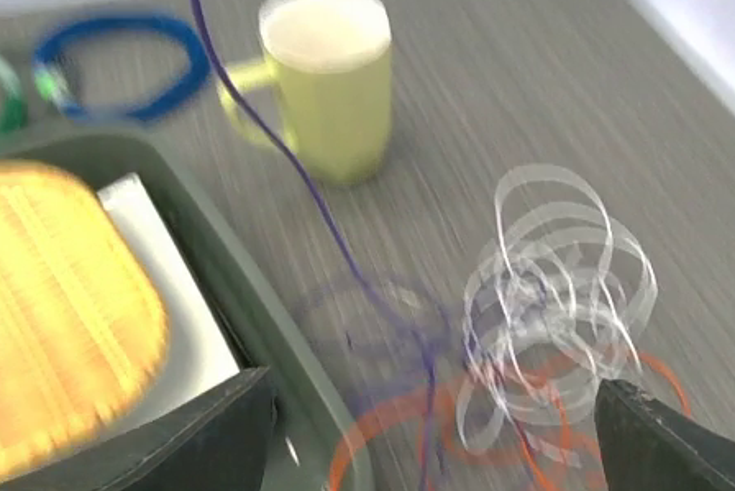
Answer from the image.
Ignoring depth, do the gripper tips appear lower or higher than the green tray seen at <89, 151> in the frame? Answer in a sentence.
The gripper tips are lower in the frame.

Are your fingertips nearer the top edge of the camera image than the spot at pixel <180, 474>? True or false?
True.

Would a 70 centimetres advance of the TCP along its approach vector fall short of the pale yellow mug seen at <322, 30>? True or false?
false

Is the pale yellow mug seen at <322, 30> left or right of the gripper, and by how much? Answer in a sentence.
Compared with the fingertips, the pale yellow mug seen at <322, 30> sits off to the side by 8.3 centimetres left.

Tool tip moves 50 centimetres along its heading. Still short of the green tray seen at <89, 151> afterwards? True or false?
false

